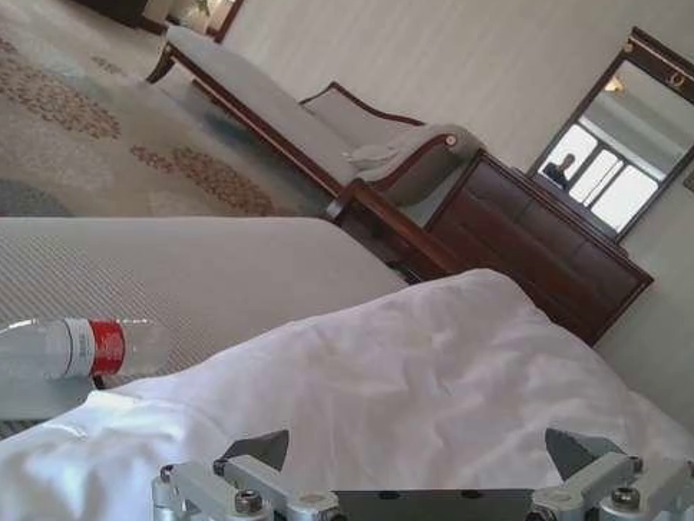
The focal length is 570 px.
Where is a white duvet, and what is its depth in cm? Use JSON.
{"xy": [429, 386], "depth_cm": 69.4}
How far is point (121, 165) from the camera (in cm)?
221.5
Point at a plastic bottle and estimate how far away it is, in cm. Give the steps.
Pixel: (33, 348)
Edges: (59, 320), (59, 378)
Span in the image = 378 - 320 = 58 px
Real span ≈ 5.9 cm
Distance from the camera = focal length × real span / span in the image = 570 × 5.9 / 58 = 58.0 cm
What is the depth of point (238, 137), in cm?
356.1
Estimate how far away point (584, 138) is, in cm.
328.2
